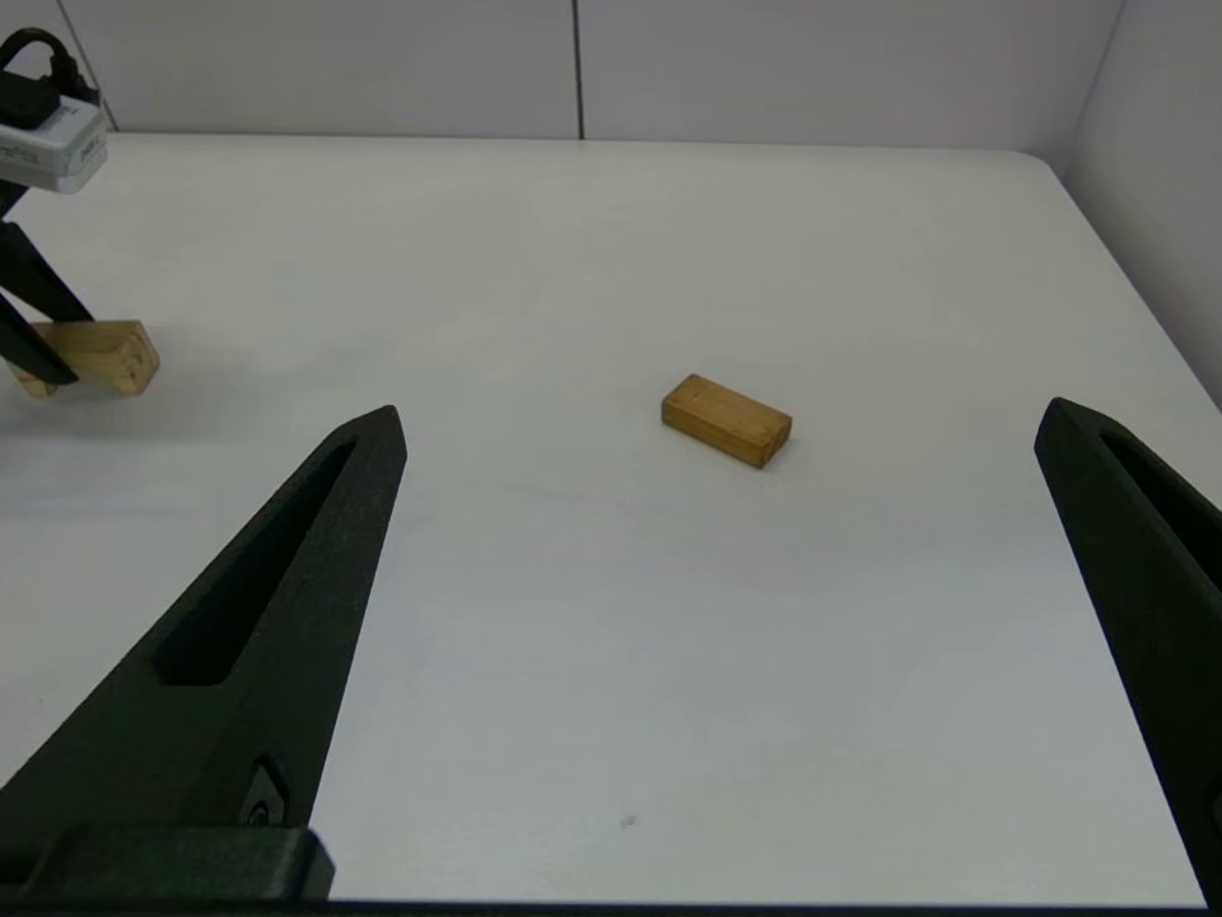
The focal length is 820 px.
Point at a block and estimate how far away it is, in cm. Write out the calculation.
Position in the image: (717, 415)
Opposite edges: (671, 393), (780, 445)
Apparent size = sqrt((780 - 671)**2 + (445 - 393)**2) = 121 px
Real size ~ 6.1 cm
Depth = focal length * real size / apparent size = 820 * 6.1 / 121 = 41.3 cm
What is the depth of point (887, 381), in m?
0.448
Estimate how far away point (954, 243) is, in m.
0.558
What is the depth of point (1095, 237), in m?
0.562
